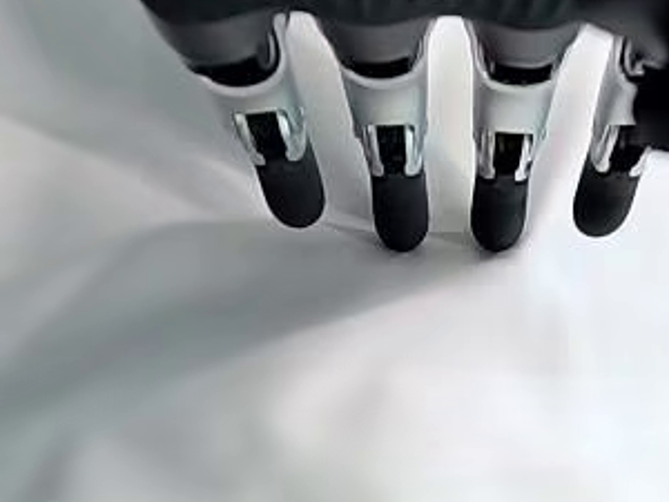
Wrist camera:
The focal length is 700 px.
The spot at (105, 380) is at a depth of 14.9 centimetres.
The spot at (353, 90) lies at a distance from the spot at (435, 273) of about 5.2 centimetres.
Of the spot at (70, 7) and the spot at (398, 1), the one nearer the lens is the spot at (398, 1).
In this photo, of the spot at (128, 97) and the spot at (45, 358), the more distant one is the spot at (128, 97).
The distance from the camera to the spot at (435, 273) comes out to 16.6 centimetres.
